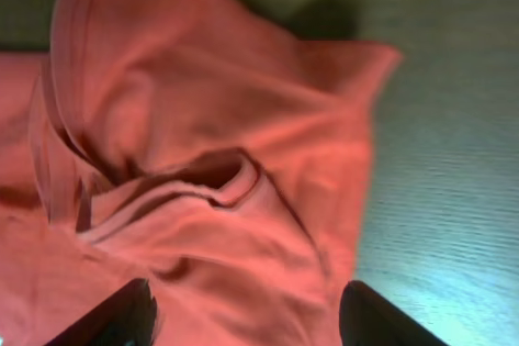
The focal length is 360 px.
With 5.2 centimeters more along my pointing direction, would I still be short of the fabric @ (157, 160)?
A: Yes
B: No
A
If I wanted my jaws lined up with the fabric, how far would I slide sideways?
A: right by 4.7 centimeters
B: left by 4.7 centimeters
B
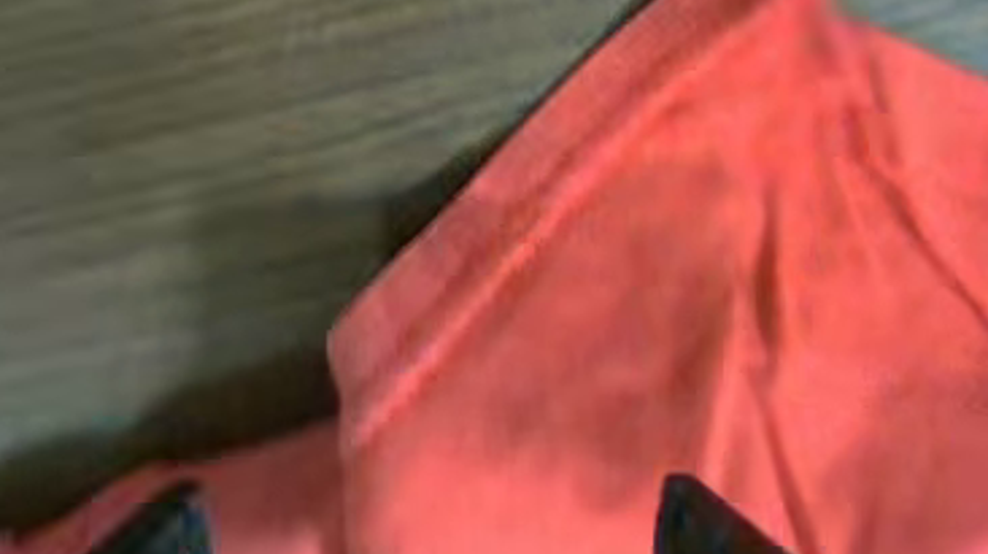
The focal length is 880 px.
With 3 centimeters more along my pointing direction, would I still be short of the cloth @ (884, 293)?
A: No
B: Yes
B
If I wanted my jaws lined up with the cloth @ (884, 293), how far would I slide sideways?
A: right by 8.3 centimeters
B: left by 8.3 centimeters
A
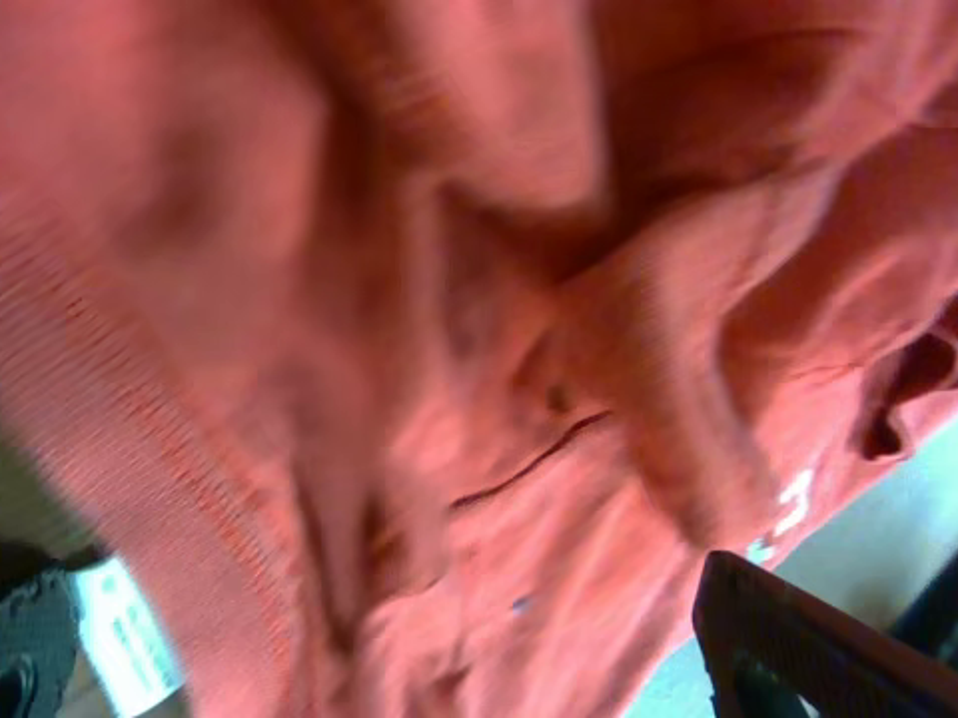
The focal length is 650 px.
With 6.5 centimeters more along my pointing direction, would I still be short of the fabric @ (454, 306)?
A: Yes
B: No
B
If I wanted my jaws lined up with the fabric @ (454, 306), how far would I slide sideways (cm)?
right by 1.2 centimeters
